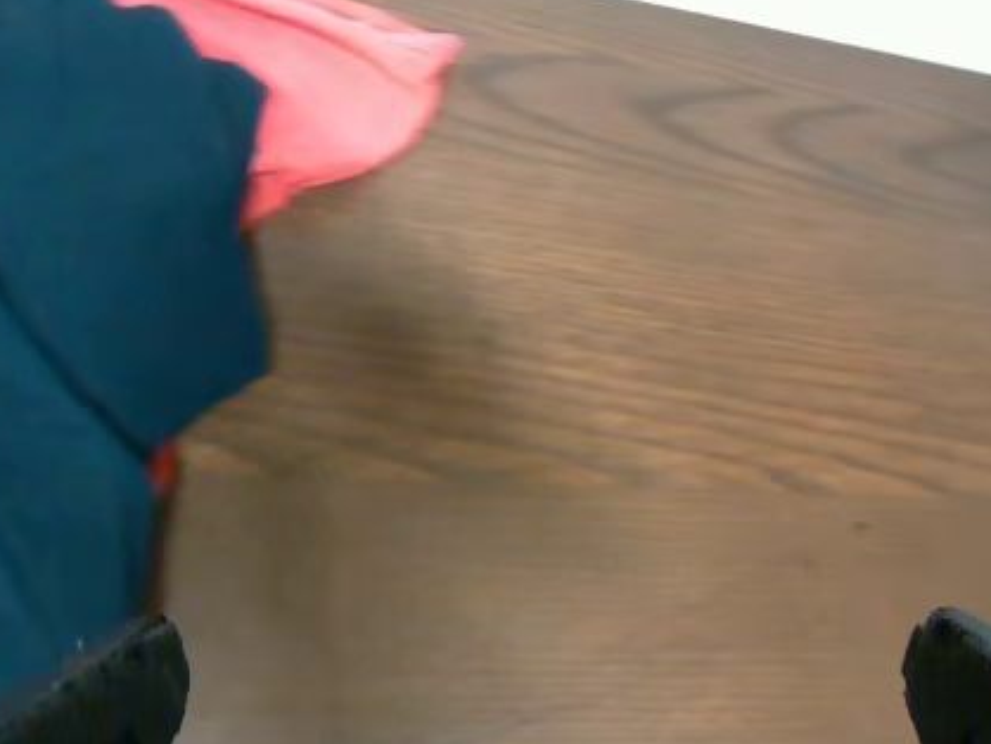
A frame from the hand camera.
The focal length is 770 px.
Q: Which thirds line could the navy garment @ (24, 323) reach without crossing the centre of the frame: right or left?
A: left
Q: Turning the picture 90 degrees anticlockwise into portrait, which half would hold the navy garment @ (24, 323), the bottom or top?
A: bottom
